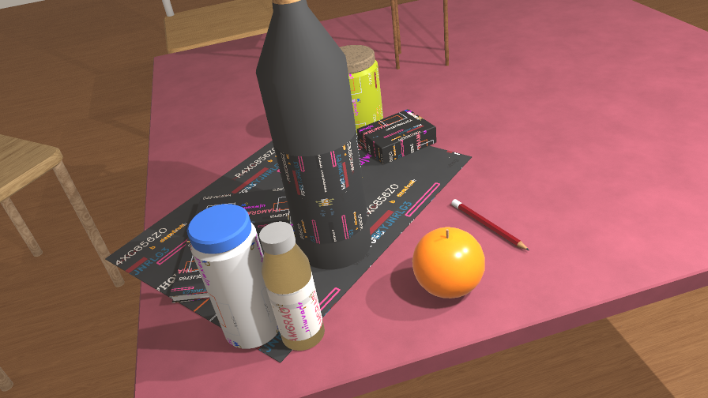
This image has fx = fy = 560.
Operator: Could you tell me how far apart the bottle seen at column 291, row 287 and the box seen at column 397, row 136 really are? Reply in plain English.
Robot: They're about 367 millimetres apart.
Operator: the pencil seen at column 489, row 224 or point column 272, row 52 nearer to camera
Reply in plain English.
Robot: Should be point column 272, row 52.
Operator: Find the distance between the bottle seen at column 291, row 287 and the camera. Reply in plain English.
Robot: The bottle seen at column 291, row 287 sits about 505 millimetres away.
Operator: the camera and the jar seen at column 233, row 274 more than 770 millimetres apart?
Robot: no
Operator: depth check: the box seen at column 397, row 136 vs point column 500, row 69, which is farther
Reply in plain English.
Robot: Farther: point column 500, row 69
